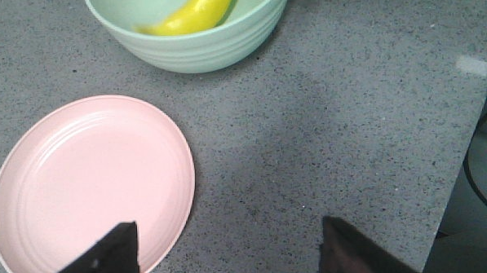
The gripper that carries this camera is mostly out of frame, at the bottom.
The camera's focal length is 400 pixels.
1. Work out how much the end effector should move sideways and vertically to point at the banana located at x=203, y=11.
1.7 centimeters left / 6.4 centimeters up
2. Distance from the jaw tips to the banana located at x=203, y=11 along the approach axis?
31.5 centimeters
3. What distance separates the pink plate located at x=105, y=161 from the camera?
40.2 centimeters
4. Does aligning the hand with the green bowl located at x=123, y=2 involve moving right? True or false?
False
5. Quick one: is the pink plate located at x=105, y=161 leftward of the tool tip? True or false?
True
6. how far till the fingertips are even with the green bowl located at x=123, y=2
34.8 centimeters
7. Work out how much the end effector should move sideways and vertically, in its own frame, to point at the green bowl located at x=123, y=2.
10.1 centimeters left / 7.2 centimeters up
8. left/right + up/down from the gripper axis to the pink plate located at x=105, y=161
11.7 centimeters left / 7.7 centimeters down
